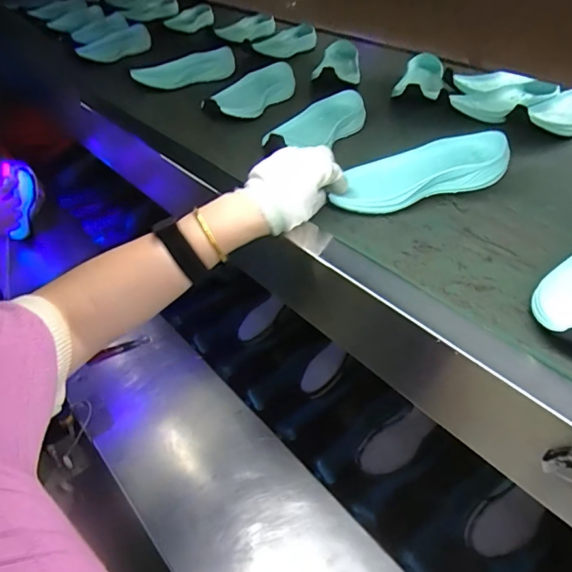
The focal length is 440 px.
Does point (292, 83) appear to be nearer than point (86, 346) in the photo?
No

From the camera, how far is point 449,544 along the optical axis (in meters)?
0.66

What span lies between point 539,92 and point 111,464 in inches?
37.08

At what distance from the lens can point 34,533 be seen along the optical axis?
22.1cm

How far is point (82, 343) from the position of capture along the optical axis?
37.8 centimetres

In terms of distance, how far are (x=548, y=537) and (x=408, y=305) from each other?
19.56 inches

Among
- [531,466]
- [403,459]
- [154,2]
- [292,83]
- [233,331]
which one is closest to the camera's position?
[531,466]

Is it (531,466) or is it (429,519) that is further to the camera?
(429,519)

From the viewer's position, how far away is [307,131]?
64.0 centimetres

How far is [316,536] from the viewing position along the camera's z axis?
62.0cm

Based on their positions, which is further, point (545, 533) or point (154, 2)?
point (154, 2)

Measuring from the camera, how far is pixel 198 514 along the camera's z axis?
2.104ft

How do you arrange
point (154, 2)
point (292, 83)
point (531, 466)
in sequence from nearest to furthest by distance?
point (531, 466), point (292, 83), point (154, 2)

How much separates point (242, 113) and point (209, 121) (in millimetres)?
55

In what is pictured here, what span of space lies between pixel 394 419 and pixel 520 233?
428mm

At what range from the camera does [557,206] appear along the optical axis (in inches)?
20.24

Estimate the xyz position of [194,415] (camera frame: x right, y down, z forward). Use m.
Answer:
(-0.160, 0.227, 0.767)

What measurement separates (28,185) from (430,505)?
105.4 cm

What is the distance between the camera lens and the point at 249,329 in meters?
0.96

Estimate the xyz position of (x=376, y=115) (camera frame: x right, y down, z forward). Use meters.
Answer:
(0.160, -0.299, 0.770)

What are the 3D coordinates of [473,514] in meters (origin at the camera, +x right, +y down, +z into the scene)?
(0.282, 0.344, 0.660)

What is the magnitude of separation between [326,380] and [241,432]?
198 millimetres

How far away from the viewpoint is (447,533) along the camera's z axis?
26.17 inches
